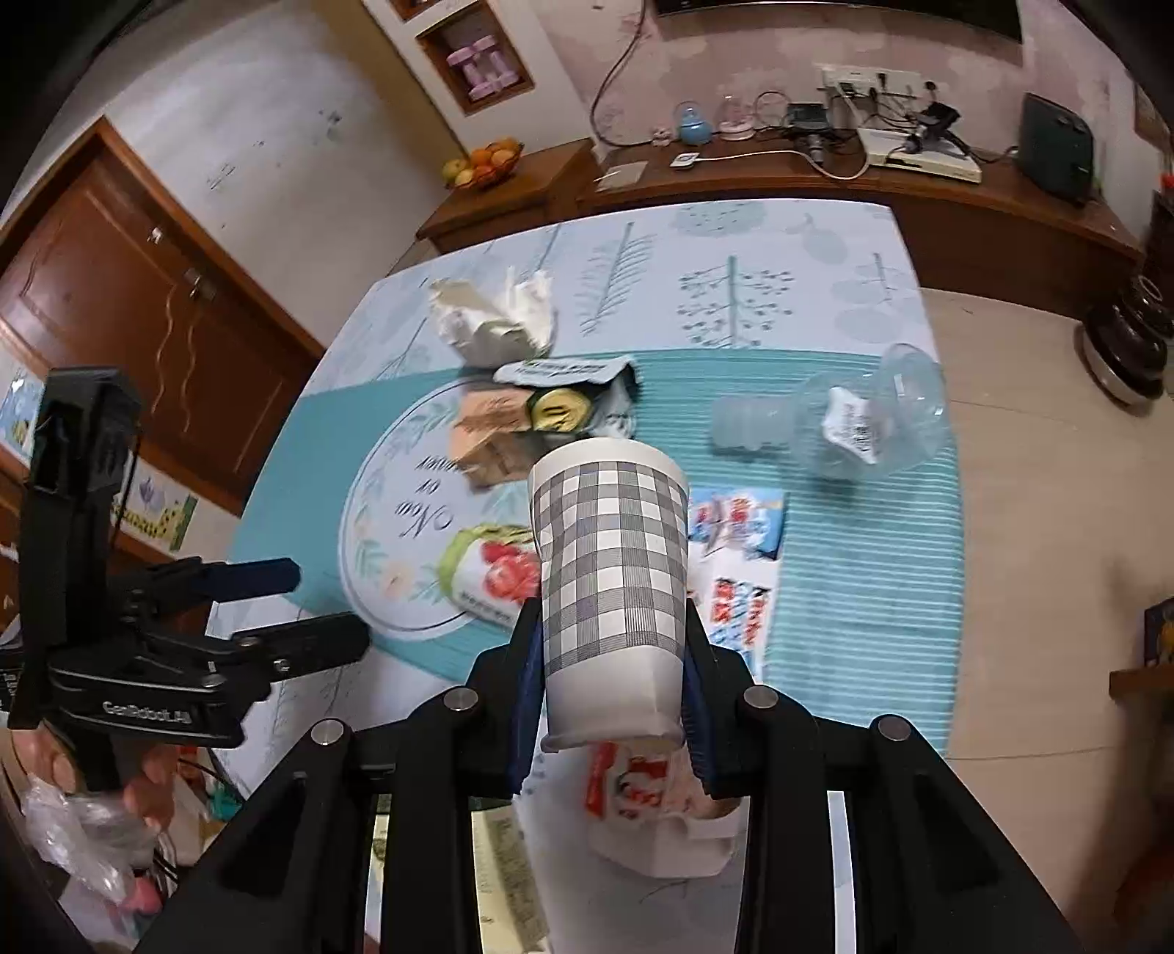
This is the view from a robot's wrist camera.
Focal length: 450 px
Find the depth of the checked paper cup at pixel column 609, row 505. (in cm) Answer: 11 cm
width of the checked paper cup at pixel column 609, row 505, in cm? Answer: 4 cm
